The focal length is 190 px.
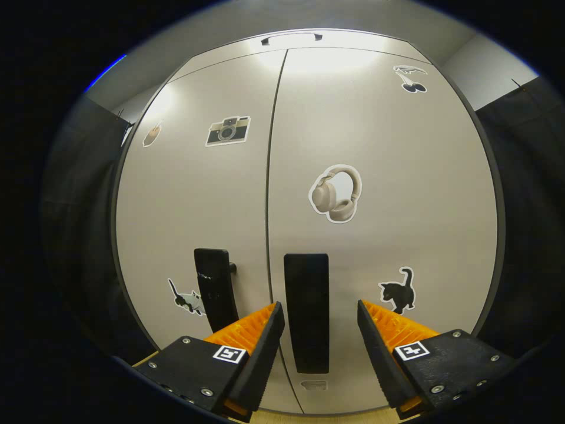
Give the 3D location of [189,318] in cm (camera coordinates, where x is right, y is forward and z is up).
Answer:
(-11.9, 17.1, -13.9)

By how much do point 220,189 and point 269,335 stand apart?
14.7 cm

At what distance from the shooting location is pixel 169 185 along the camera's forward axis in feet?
0.621

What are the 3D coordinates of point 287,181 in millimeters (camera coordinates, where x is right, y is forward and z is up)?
(4, 165, 31)

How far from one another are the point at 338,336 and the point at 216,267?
0.448 feet

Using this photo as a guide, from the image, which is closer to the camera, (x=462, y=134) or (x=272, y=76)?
(x=462, y=134)

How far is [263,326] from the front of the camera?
4.26 inches

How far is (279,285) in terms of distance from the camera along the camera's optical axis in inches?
6.23

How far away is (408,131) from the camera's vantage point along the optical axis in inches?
5.78

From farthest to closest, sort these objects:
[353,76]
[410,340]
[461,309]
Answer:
[353,76]
[461,309]
[410,340]

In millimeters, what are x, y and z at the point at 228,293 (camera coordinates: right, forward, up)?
(-45, 129, -70)

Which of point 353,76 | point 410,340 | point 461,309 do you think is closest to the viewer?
point 410,340

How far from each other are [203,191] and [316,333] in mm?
179

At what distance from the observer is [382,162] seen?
15.0 cm

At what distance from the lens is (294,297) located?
0.125m

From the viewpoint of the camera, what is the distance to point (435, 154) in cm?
13.8

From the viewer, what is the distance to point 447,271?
0.403 ft

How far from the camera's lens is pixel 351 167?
0.155 meters

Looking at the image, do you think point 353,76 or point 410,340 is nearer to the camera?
point 410,340

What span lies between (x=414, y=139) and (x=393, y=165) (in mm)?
47

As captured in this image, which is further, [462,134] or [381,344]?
[462,134]

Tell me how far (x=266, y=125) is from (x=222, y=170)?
0.068m

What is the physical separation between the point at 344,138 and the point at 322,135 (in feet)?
0.072
